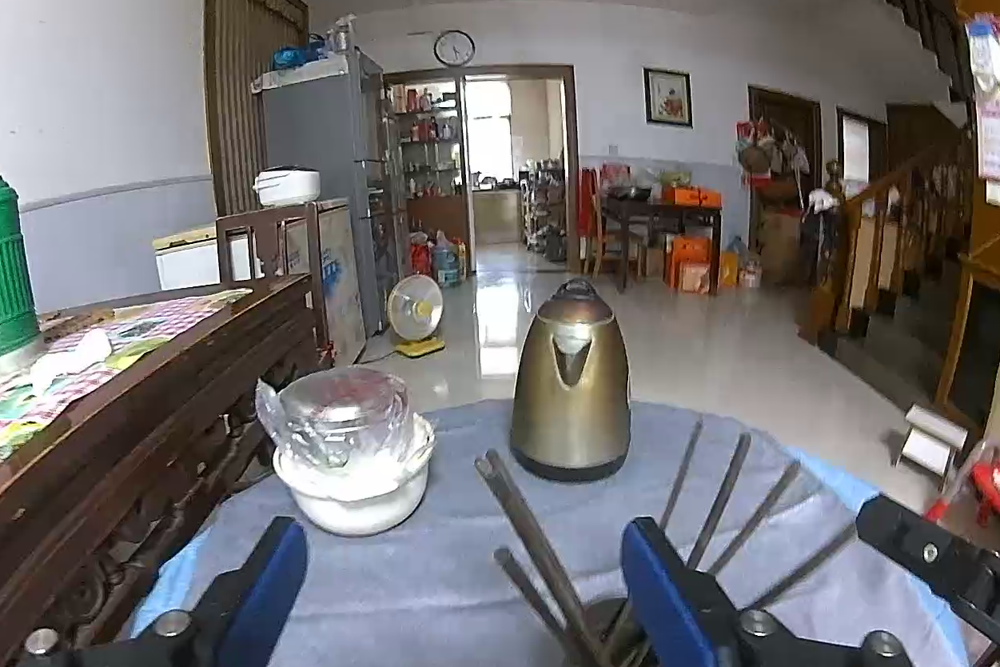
Which direction, left or right as seen in the image, should the brass kettle at pixel [571, 389] be nudged to get it farther from the plastic-wrapped jar at pixel [354, 461]?
Answer:
Right.
If you cut the picture in two and binned the half with the part of the dark wooden sideboard at pixel [86, 437], which half, left or right, did you bin?
Answer:
Left.
If the image is cropped to the columns between its left edge and the plastic-wrapped jar at pixel [354, 461]'s center, is the brass kettle at pixel [571, 389]'s center inside the crop?
Answer:
No.
